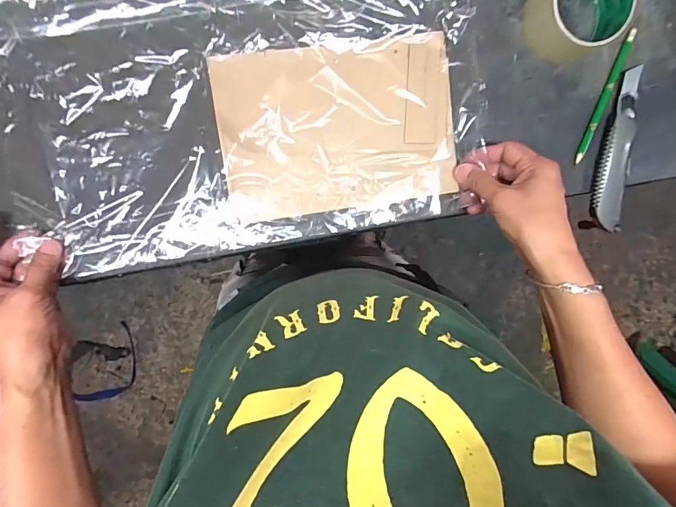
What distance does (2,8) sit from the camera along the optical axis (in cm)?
36.7

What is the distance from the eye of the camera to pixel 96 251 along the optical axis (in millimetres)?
398

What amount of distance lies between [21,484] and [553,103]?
0.63m

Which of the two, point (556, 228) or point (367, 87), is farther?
point (367, 87)

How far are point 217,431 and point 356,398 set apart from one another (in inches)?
3.30

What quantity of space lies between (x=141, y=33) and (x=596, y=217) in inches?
21.07

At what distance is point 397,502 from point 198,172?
347mm

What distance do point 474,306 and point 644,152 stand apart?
0.99 meters

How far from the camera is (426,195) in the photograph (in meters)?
0.41

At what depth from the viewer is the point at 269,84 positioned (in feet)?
1.29

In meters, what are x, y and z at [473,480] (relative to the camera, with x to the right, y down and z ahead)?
(0.070, 0.117, 0.195)

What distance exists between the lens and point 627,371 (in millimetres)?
313

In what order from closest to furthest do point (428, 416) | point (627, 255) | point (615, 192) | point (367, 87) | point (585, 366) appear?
point (428, 416)
point (585, 366)
point (367, 87)
point (615, 192)
point (627, 255)

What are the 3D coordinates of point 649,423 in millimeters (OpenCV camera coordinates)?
(245, 133, 299)

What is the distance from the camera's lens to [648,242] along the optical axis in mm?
1444

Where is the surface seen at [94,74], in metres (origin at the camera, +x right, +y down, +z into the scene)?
(-0.246, -0.181, 0.382)

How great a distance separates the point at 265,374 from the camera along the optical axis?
25.2 centimetres

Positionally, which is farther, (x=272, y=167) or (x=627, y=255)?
(x=627, y=255)

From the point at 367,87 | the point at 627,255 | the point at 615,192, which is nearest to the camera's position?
the point at 367,87

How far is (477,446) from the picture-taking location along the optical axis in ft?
0.70

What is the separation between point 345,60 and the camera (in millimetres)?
395

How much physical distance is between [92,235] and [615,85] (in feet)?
1.95

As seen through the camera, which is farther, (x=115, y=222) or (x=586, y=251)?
(x=586, y=251)
